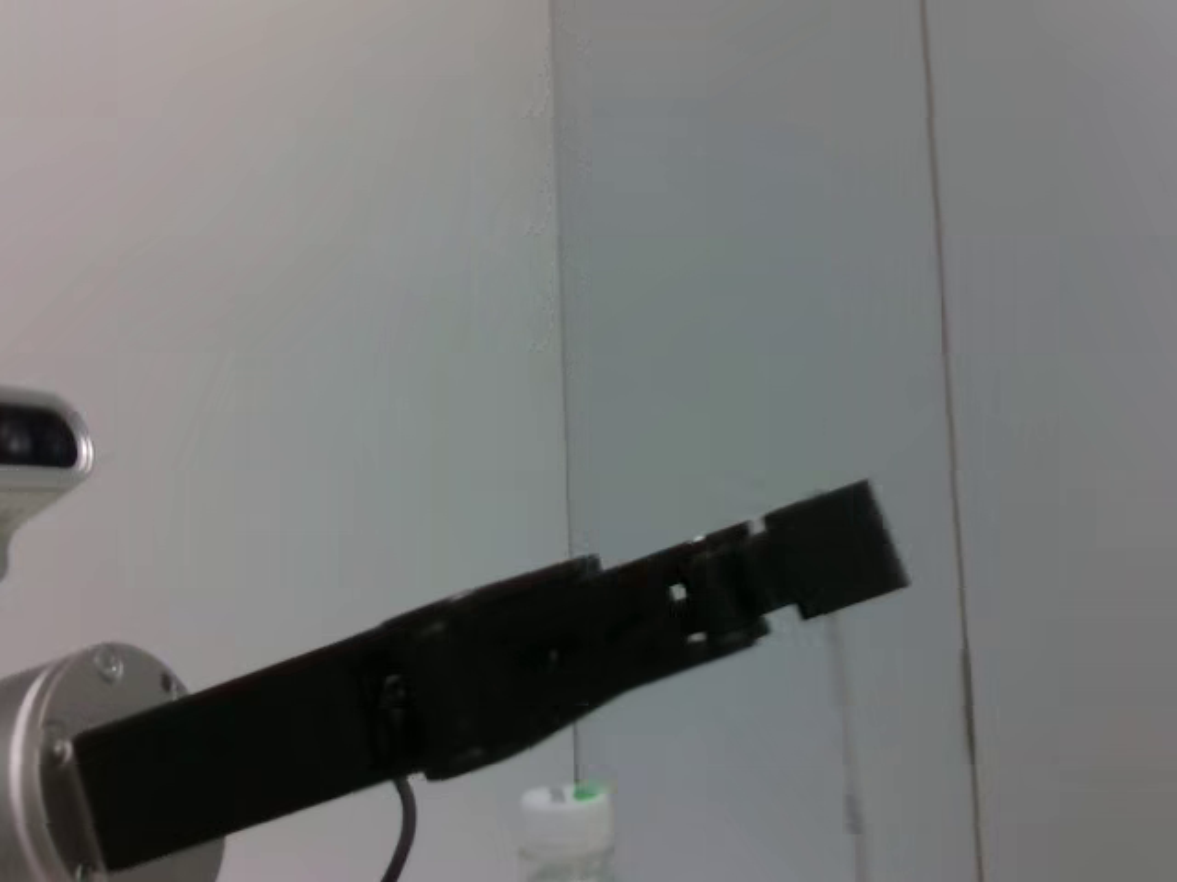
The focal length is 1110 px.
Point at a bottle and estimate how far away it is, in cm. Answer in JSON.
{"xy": [561, 835], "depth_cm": 37.8}
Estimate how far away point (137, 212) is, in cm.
74.2
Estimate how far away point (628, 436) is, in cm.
81.2
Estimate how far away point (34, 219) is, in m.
0.711
